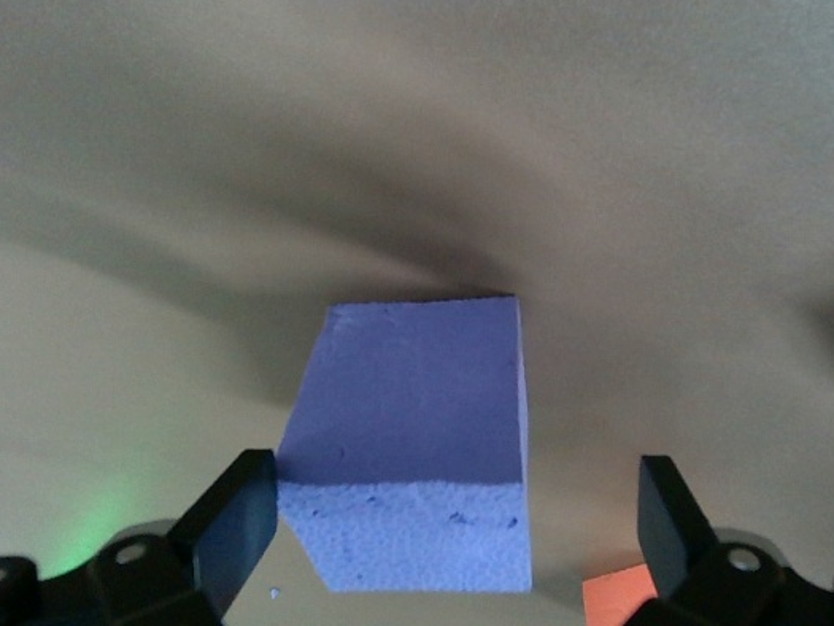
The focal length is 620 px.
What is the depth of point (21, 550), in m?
0.30
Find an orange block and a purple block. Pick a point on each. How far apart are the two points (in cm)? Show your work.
Orange block: at (613, 595), depth: about 30.4 cm
Purple block: at (402, 455), depth: about 14.8 cm
Offset in the image plane: about 14.6 cm
Depth offset = 30.4 - 14.8 = 15.6 cm
Distance = sqrt(offset in the image plane^2 + depth offset^2) = sqrt(14.6^2 + 15.6^2) = 21.4 cm
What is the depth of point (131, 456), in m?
0.25
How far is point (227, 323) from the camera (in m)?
0.20
